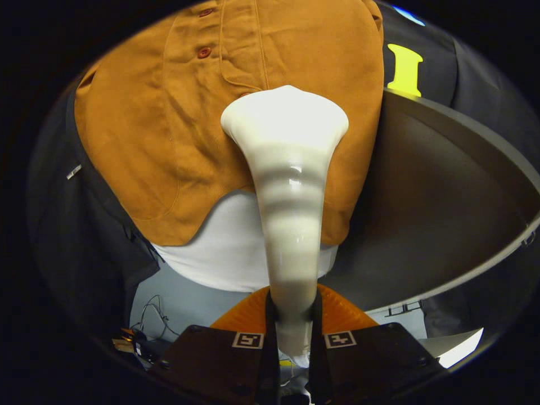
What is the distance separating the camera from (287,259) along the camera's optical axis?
10.9cm

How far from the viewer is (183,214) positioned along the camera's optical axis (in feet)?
0.706

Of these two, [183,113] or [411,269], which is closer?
[411,269]

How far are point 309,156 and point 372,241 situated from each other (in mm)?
135

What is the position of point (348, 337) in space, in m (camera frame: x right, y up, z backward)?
(0.033, -0.071, -0.056)

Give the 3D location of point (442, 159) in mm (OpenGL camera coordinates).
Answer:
(100, 32, -70)

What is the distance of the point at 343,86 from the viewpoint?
0.121 m

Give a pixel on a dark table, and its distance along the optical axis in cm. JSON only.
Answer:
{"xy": [437, 197], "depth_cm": 7.9}

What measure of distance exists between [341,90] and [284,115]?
0.218 ft

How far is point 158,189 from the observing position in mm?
194

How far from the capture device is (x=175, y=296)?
90.7 centimetres

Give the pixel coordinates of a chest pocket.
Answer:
(251,45)

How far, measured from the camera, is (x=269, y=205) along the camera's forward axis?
0.381 feet

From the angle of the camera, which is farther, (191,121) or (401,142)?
(191,121)

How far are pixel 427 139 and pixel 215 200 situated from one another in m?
0.208

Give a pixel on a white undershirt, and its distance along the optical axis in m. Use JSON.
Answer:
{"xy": [223, 247], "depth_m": 0.248}

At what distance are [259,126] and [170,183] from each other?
0.134 metres

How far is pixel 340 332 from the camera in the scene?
62 mm

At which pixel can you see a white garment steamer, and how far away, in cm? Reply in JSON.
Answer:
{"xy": [288, 185], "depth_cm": 11.2}

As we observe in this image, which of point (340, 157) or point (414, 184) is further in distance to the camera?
point (340, 157)

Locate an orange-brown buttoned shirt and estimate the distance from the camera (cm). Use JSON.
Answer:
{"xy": [156, 129], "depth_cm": 15.6}

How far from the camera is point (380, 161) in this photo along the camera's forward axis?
0.507 ft
